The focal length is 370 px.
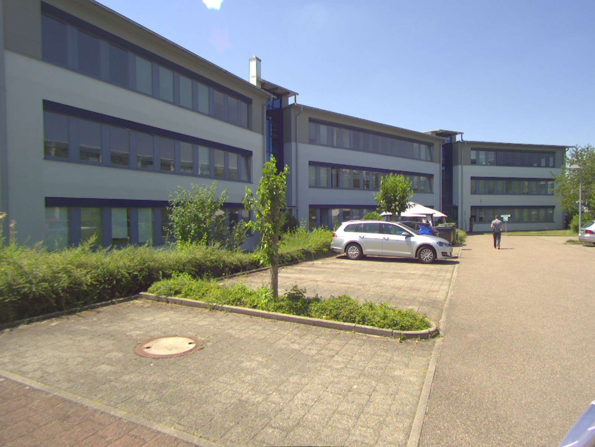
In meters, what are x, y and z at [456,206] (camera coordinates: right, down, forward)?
(18.02, -1.84, 41.24)

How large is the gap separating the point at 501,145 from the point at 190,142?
122 ft

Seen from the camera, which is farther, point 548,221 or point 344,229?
point 548,221

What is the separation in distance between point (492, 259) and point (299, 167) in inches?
652

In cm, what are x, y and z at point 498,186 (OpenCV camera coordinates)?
(2321, -408, 4193)

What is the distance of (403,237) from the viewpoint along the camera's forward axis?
13123 mm

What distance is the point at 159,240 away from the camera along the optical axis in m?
17.3

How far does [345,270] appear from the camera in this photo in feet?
35.0

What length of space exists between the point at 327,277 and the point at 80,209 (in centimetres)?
1024

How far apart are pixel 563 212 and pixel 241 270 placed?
48229 millimetres

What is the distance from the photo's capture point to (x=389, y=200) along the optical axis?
1584cm

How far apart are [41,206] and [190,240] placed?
687 centimetres

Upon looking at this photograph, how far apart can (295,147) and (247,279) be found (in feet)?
64.0

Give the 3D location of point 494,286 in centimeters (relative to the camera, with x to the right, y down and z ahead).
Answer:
(438, 135, 813)

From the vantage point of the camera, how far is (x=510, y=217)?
3530cm

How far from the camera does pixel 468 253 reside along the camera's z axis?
1619cm

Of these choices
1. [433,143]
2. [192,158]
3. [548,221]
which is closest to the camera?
[192,158]

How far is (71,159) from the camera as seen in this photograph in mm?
13769

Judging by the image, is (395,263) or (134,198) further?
(134,198)

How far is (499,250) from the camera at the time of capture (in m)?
17.3

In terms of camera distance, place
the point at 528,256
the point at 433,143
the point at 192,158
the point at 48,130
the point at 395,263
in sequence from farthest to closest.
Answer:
1. the point at 433,143
2. the point at 192,158
3. the point at 528,256
4. the point at 48,130
5. the point at 395,263

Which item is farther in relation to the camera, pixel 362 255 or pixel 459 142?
pixel 459 142

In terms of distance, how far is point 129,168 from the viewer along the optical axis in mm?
15720
